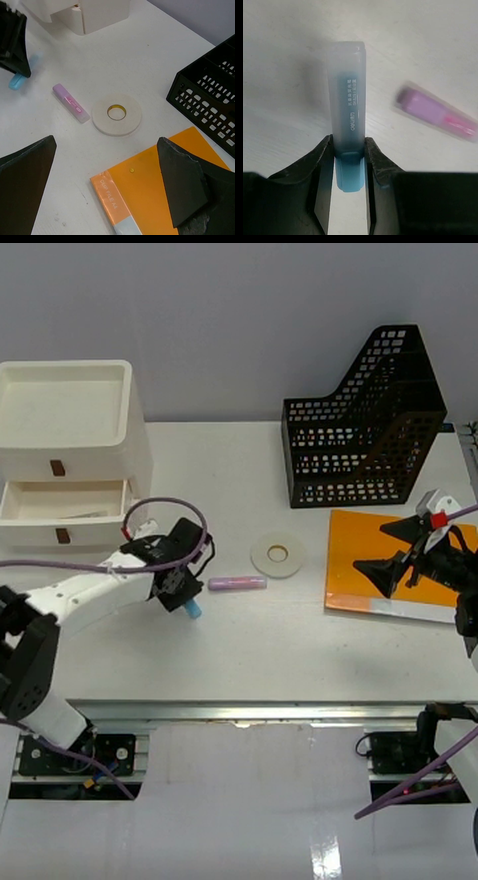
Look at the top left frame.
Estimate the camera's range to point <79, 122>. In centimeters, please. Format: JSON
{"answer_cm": 41.4}

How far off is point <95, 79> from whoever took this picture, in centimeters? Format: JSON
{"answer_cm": 48.4}

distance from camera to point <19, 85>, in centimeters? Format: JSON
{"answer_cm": 40.1}

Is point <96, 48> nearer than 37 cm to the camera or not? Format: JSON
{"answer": false}

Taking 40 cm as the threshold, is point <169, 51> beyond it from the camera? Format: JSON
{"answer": true}

